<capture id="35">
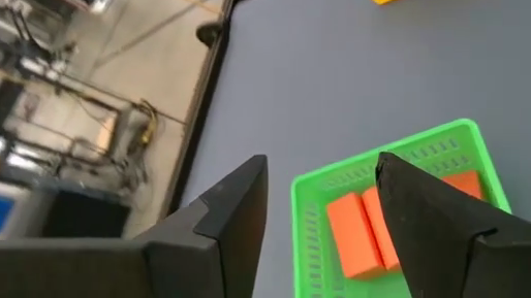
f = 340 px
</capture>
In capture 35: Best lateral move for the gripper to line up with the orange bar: right.
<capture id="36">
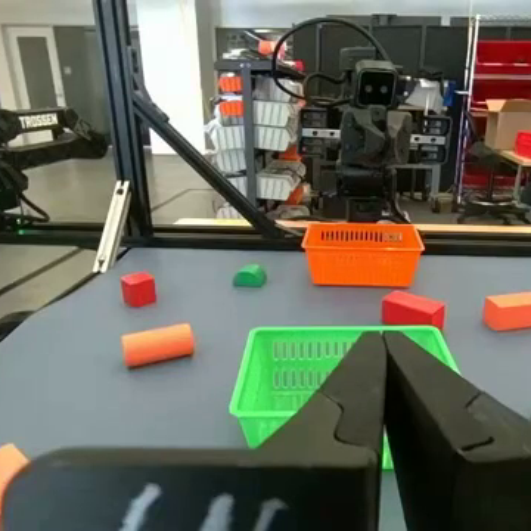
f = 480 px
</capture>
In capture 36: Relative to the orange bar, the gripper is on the right.
